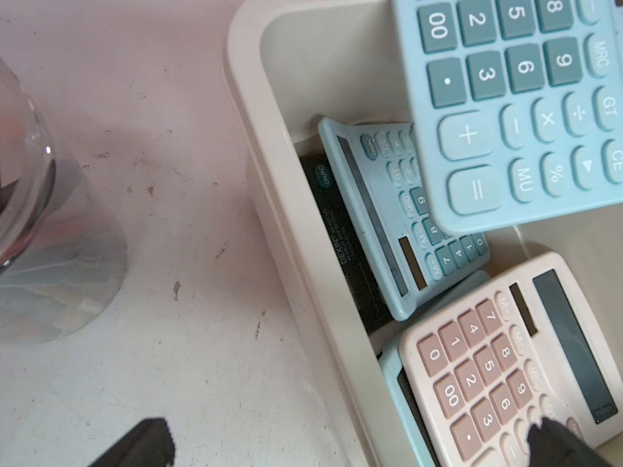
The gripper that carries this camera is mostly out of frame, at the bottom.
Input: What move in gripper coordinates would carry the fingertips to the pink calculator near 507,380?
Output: In gripper coordinates, the offset from the fingertips to the pink calculator near 507,380 is 96 mm to the right, 91 mm down and 101 mm forward.
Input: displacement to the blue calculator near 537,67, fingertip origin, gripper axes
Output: About 83 mm to the right, 70 mm up and 115 mm forward.
